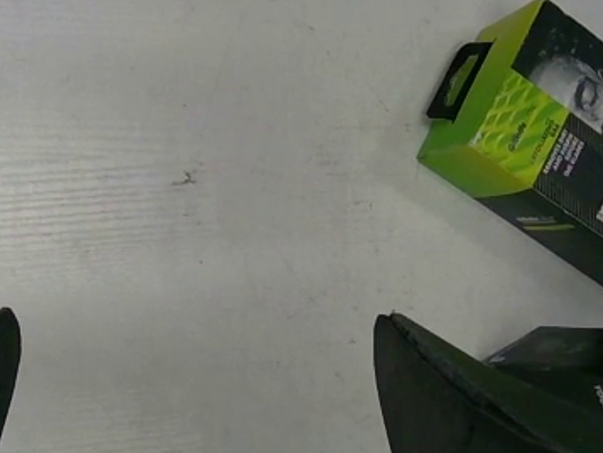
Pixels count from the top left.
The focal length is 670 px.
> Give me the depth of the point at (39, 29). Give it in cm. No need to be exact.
34 centimeters
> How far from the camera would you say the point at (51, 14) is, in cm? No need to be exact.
34 centimeters
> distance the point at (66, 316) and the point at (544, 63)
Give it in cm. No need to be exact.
29 centimeters
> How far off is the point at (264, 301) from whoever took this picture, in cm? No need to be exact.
37 centimeters
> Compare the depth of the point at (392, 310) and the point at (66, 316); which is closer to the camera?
the point at (66, 316)
